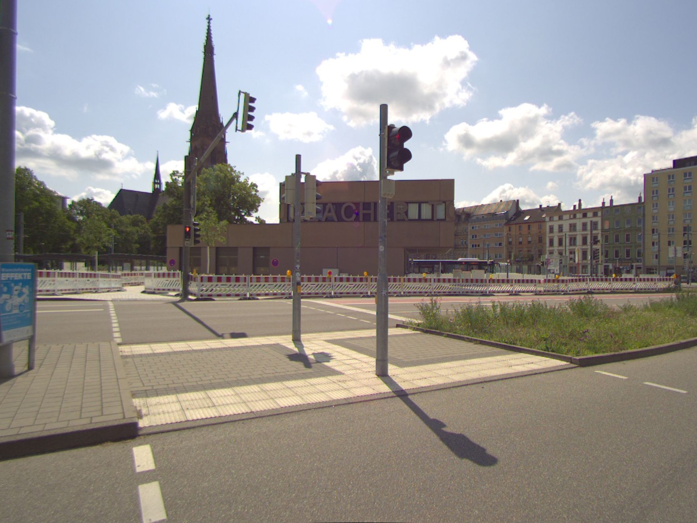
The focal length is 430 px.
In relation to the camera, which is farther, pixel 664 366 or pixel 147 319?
pixel 147 319

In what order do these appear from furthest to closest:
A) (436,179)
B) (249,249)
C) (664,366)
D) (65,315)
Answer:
(249,249)
(436,179)
(65,315)
(664,366)

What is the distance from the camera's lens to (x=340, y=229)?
104ft

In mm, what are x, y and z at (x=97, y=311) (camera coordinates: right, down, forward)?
(-6947, 1331, 12151)

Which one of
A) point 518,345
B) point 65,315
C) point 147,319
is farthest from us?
point 65,315

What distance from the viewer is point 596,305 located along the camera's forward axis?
11901 millimetres

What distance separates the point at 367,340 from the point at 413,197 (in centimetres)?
2375

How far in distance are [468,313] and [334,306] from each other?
6406 millimetres

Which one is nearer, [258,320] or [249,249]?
[258,320]

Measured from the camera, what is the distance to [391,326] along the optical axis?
10.1 metres

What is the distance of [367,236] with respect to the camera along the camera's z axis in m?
31.3

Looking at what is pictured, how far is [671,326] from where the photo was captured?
354 inches

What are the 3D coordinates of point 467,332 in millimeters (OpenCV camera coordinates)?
(2467, 1417, 8817)

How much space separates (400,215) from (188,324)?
82.1 feet

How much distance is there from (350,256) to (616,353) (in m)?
24.9

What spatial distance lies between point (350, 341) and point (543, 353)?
3.37 meters

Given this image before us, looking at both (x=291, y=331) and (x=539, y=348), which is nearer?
(x=539, y=348)

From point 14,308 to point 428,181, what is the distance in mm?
27719

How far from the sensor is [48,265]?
62.7ft

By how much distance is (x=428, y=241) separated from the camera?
3038 centimetres

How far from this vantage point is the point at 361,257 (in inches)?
1229

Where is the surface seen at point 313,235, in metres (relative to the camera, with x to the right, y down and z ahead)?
(-2.56, -1.85, 31.89)

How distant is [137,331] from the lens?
9.08 metres
